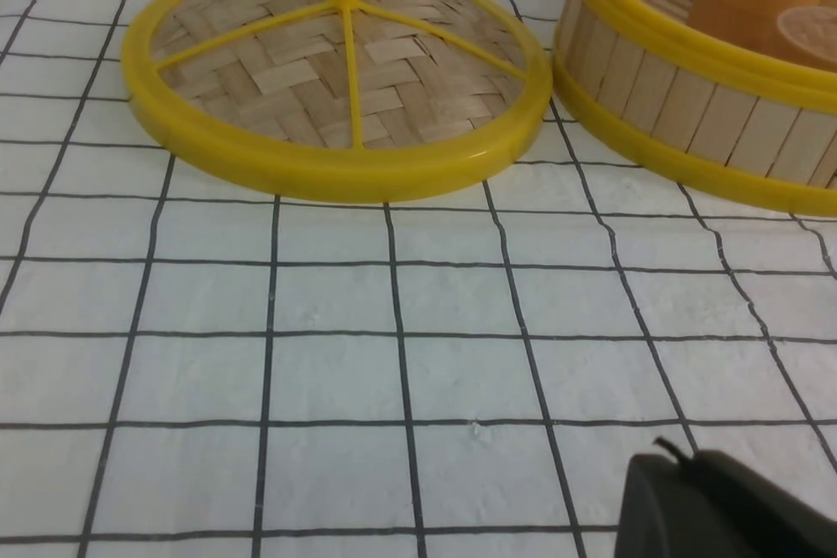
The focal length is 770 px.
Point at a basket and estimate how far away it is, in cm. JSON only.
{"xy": [788, 137], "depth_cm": 34.3}
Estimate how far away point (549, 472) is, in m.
0.250
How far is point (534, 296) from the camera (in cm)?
30.9
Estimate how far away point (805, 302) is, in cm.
32.1
